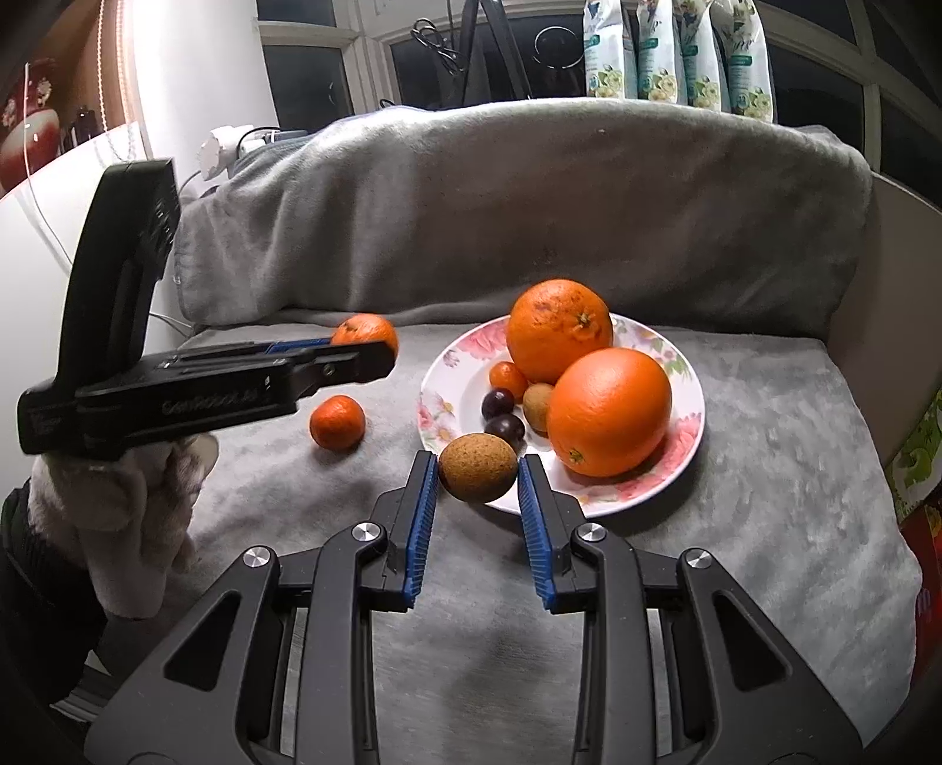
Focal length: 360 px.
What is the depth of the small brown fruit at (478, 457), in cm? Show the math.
Real size ≈ 2.3 cm
Opposite edges: (478, 433), (478, 502)
Size in pixels = 502 − 433 = 69 px
Depth = focal length × real size ÷ size in pixels = 360 × 2.3 ÷ 69 = 12.0 cm
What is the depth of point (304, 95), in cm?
68.4
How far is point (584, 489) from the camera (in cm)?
17.4
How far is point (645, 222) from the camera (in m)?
0.245
